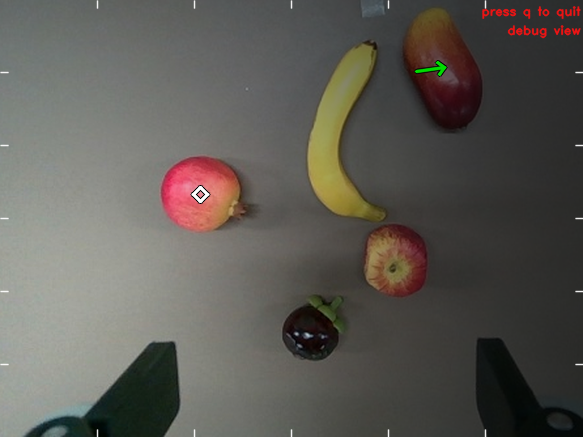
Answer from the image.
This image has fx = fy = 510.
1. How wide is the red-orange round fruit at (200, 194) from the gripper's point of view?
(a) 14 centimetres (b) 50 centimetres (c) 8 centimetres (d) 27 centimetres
c
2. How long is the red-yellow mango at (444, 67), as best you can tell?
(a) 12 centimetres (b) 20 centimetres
a
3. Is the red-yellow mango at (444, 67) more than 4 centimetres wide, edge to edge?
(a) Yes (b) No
a
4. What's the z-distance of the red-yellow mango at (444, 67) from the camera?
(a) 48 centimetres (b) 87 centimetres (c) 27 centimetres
a
